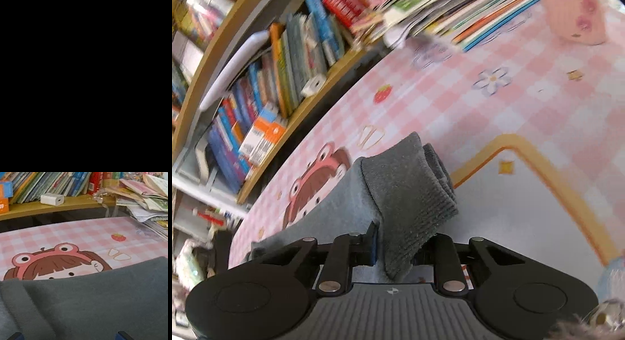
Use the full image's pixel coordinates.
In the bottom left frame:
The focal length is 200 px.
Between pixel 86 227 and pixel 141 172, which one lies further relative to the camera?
pixel 141 172

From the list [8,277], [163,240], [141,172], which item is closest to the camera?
[8,277]

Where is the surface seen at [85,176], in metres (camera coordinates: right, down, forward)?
(0.006, -0.243, 0.584)

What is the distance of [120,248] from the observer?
440 millimetres

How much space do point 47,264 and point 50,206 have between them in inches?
8.33

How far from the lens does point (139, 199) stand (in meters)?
0.51

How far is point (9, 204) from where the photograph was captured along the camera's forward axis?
0.52 m

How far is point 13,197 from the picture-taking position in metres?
0.51

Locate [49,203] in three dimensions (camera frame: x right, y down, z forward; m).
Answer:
(-0.090, -0.141, 0.526)

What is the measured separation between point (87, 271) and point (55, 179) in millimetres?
319

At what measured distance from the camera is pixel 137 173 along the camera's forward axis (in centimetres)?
61.1

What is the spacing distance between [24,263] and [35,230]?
0.471 feet

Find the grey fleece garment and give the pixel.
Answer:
[70,306]

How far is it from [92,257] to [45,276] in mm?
108

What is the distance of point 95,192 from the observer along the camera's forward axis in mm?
619

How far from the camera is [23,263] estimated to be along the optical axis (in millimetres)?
368

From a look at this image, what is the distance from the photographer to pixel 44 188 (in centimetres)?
54.3
